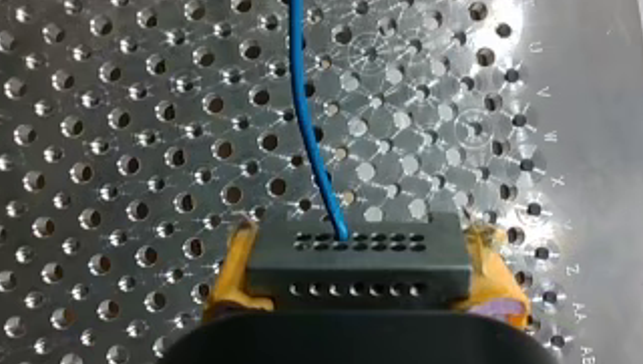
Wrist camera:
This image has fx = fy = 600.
Input: Estimate how far from the lens point (x=402, y=125) is. I need it in inches. Roughly is fine. Use a full sentence.
Output: From the lens, point (x=402, y=125) is about 11 inches away.
Input: Estimate how far from the lens point (x=593, y=63) is. I need it in inches. Roughly is fine. Use a full sentence.
Output: From the lens, point (x=593, y=63) is about 11 inches away.
Input: Estimate how far from the lens point (x=609, y=79) is. I need it in inches. Roughly is fine. Use a full sentence.
Output: From the lens, point (x=609, y=79) is about 11 inches away.
Input: Estimate how far from the lens point (x=11, y=286) is. I need it in inches. Roughly is fine. Use a full sentence.
Output: From the lens, point (x=11, y=286) is about 11 inches away.
Input: Estimate how far from the lens point (x=149, y=192) is. I need it in inches. Roughly is fine. Use a full sentence.
Output: From the lens, point (x=149, y=192) is about 11 inches away.
Input: Estimate how far from the lens point (x=541, y=97) is. I need it in inches. Roughly is fine. Use a full sentence.
Output: From the lens, point (x=541, y=97) is about 11 inches away.
